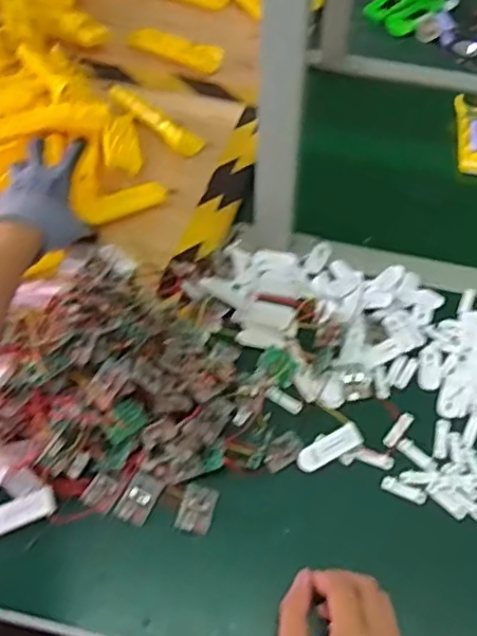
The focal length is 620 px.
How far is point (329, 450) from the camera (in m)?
0.561
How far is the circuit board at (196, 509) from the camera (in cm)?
52.4
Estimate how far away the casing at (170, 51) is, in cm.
102.7
